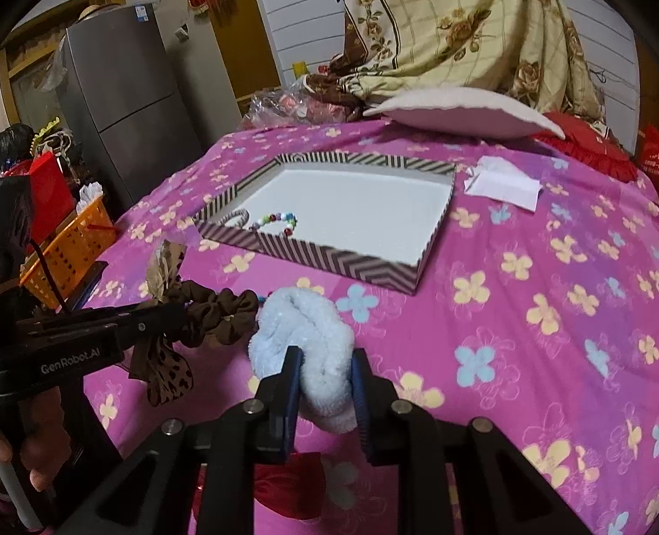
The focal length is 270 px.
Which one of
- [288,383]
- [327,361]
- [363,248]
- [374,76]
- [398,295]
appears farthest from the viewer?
[374,76]

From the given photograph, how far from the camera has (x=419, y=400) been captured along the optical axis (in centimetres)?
16.4

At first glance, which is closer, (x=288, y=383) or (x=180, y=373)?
(x=288, y=383)

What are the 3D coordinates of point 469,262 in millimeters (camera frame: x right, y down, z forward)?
(143, -7, 247)

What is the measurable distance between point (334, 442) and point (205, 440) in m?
0.122

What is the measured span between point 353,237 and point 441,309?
0.136 m

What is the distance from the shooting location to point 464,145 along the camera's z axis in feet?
1.589

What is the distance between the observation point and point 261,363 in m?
0.131

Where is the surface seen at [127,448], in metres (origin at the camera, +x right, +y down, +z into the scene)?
(-0.192, 0.168, 0.154)

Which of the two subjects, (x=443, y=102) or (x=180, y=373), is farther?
(x=443, y=102)

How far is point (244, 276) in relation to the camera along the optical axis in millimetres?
297

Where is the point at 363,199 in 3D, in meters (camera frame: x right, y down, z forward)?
(0.048, -0.095, 0.366)

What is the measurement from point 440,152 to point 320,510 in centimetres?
57.0

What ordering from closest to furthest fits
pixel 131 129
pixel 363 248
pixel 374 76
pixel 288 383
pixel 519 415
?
pixel 288 383, pixel 519 415, pixel 363 248, pixel 374 76, pixel 131 129

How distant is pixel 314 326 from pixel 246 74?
157.4 centimetres

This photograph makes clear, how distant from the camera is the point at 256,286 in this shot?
28.1 cm

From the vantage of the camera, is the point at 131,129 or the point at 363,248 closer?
the point at 363,248

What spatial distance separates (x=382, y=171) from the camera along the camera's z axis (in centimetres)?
40.5

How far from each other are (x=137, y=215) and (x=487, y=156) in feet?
2.715

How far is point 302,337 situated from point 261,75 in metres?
1.512

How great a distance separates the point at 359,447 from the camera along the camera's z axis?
14.8 cm

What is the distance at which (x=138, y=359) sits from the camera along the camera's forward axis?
132mm

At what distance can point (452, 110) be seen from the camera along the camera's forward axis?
42.4 cm
